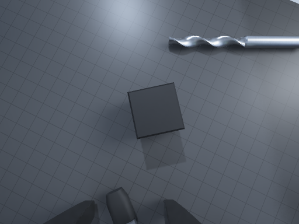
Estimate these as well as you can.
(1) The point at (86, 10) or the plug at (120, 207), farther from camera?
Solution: For the point at (86, 10) versus the plug at (120, 207), the deeper object is the point at (86, 10).
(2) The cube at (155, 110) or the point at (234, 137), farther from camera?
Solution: For the cube at (155, 110) versus the point at (234, 137), the deeper object is the point at (234, 137).
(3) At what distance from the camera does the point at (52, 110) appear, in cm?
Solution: Along the camera's viewing axis, the point at (52, 110) is 13.1 centimeters out.
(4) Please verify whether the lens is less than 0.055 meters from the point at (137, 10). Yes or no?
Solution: no
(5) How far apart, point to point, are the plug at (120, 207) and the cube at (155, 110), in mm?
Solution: The real-world distance between the plug at (120, 207) and the cube at (155, 110) is approximately 67 millimeters.
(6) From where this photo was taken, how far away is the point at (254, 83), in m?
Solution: The distance from the camera to the point at (254, 83) is 0.130 meters.
